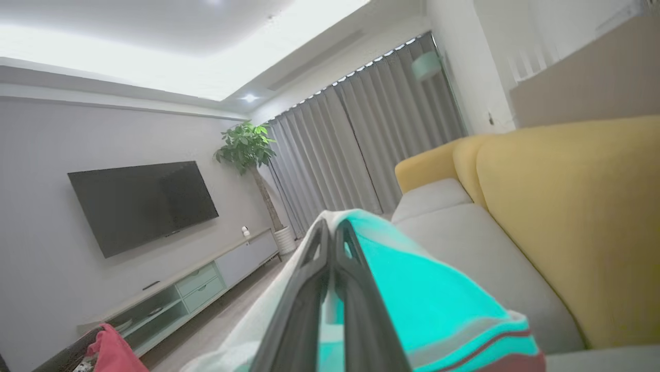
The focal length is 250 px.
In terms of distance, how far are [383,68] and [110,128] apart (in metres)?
3.226

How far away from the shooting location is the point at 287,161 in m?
4.156

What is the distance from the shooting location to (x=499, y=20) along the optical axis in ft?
4.718

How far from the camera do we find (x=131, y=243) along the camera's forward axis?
6.850ft

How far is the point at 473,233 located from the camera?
1.061 meters

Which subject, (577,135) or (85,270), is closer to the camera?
(577,135)

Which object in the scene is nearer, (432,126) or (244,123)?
(432,126)

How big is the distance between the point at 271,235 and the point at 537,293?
309.3 cm

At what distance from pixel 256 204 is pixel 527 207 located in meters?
3.372

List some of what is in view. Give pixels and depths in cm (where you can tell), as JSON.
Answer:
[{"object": "sleeve", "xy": [428, 299]}, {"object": "wall-mounted television", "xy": [144, 204], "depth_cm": 229.0}, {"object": "potted plant", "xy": [244, 147], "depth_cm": 347.9}]

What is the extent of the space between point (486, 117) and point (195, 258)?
3041 mm

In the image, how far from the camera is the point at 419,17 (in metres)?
3.154

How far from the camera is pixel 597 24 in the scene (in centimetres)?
94.9

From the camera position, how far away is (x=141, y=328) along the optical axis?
5.987ft

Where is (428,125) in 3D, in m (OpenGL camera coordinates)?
(1.344, 1.109, -3.459)

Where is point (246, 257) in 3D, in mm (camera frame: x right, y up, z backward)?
(-954, -576, -2879)

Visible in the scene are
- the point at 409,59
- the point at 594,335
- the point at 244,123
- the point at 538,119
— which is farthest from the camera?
the point at 244,123

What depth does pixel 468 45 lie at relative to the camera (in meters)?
1.884
